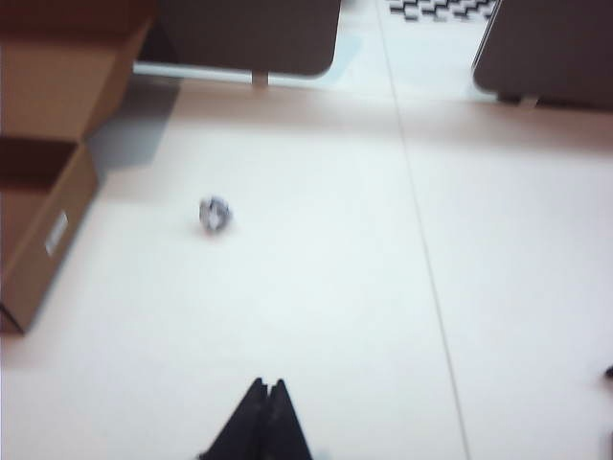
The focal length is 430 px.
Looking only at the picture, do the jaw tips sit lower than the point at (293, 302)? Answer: yep
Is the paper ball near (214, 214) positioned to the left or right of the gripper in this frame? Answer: left
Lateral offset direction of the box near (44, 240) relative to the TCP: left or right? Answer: left
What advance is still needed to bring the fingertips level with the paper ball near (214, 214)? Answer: 315 millimetres
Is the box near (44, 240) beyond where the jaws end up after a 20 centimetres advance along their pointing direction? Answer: yep
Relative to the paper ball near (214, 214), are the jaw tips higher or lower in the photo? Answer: lower
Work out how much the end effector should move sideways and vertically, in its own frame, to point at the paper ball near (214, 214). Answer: 96 millimetres to the left, 134 millimetres down
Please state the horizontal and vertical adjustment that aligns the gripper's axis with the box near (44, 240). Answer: 223 millimetres to the left, 120 millimetres down
